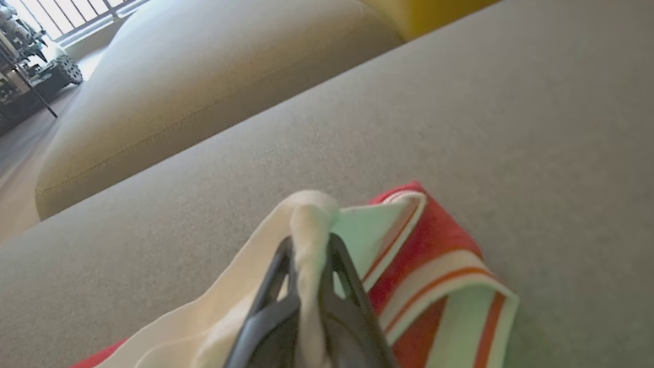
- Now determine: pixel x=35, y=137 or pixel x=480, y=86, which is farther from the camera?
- Pixel x=35, y=137
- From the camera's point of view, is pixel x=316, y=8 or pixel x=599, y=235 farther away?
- Pixel x=316, y=8
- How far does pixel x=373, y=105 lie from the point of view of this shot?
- 10.9 inches
